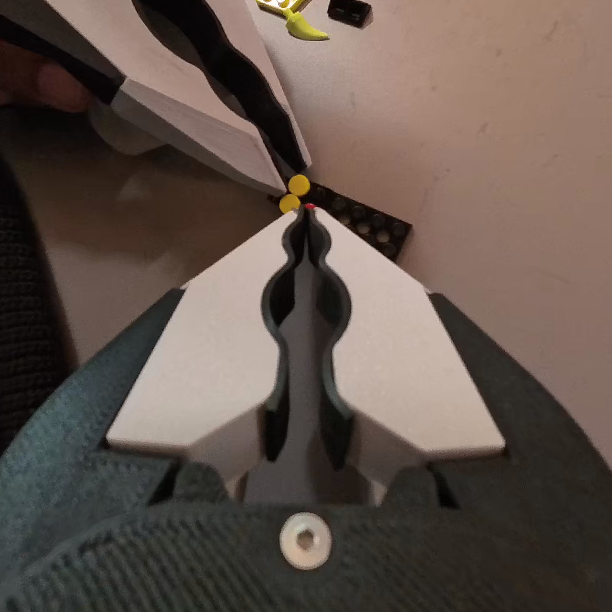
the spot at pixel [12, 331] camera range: 174 mm.
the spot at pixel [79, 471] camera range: 65 mm.
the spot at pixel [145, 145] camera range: 151 mm.
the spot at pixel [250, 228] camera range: 169 mm.
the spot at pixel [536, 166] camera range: 143 mm.
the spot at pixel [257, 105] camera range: 142 mm.
